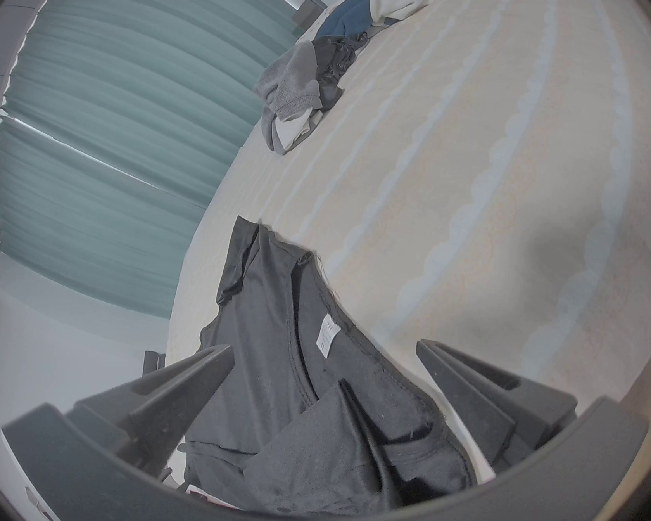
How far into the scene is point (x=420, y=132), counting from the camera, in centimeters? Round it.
15 cm.
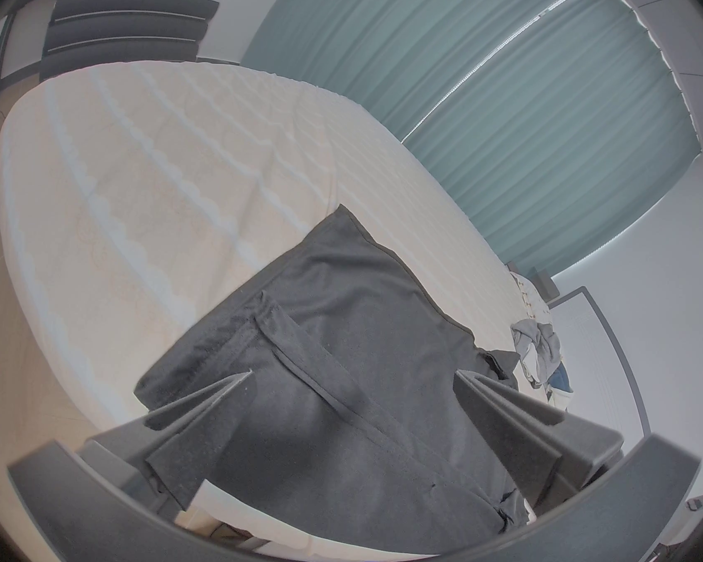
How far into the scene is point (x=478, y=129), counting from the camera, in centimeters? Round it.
114 cm.
